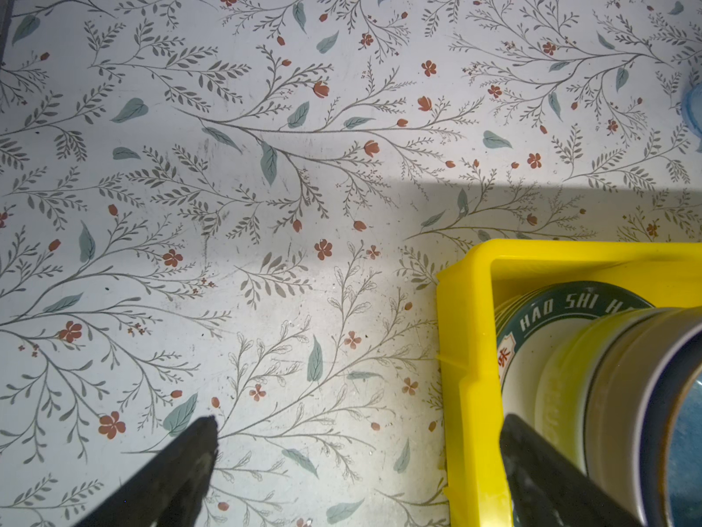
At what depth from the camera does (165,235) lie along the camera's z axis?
10.09 inches

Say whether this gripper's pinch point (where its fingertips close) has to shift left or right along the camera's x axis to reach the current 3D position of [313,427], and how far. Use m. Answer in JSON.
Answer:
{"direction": "left", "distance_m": 0.031}

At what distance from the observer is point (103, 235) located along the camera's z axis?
0.824 ft

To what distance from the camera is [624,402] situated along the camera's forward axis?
0.144 m

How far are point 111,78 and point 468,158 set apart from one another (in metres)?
0.343

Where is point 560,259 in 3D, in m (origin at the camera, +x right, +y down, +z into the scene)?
(0.132, -0.002, 0.184)

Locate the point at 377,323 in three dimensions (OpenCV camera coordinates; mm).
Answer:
(24, 49, 262)

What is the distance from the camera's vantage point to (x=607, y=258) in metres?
0.186

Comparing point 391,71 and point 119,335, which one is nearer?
point 119,335

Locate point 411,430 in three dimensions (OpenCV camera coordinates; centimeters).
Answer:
(5.2, 13.2, 25.1)

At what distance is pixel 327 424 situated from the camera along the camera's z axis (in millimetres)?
245

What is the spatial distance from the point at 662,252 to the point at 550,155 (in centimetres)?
15.5

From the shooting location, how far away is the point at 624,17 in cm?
34.7

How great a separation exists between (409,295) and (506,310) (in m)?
0.080

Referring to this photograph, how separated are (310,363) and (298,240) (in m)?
0.101

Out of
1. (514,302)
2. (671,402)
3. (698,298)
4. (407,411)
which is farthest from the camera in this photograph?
(698,298)

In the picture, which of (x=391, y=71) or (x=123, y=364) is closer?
(x=123, y=364)

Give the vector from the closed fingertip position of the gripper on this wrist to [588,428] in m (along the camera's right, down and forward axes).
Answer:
(0.128, 0.032, 0.064)

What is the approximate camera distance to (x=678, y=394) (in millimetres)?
131

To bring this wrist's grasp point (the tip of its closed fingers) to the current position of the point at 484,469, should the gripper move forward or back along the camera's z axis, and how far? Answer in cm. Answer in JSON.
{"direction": "forward", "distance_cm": 6.4}

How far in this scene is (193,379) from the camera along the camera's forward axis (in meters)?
0.241

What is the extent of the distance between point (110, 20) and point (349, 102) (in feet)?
0.766

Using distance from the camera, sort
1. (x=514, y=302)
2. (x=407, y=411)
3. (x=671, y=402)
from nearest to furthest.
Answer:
(x=671, y=402), (x=514, y=302), (x=407, y=411)

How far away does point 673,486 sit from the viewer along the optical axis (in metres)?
0.179

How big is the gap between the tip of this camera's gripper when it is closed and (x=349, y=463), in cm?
18.0

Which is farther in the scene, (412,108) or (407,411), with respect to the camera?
(412,108)

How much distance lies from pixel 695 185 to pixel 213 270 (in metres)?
0.509
